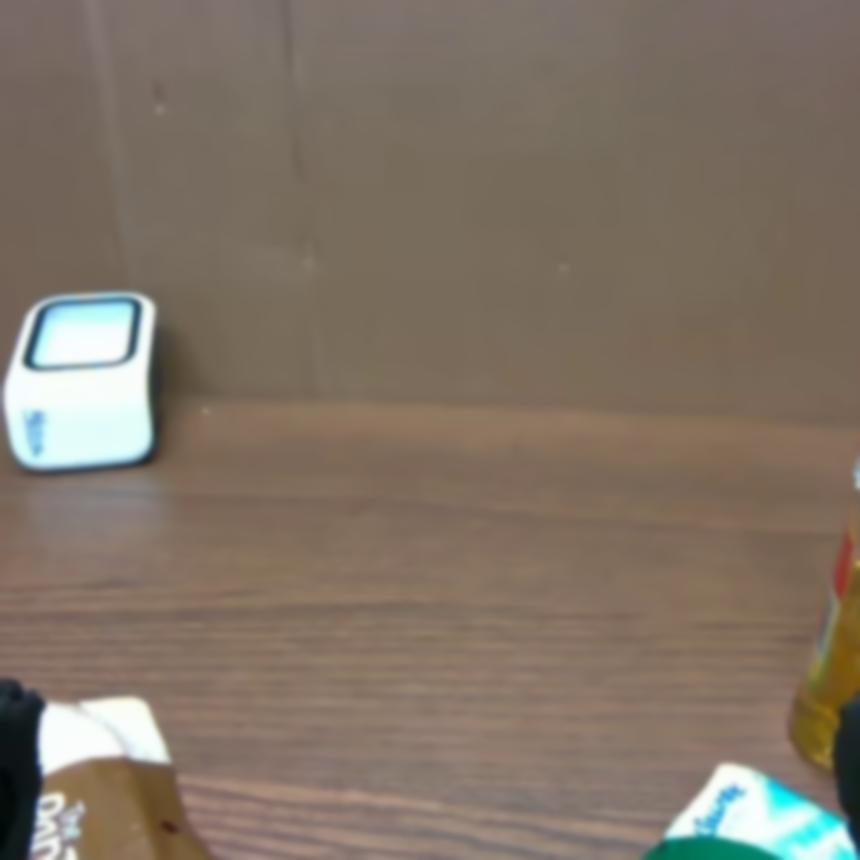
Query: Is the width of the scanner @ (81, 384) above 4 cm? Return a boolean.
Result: true
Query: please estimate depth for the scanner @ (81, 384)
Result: 51.1 cm
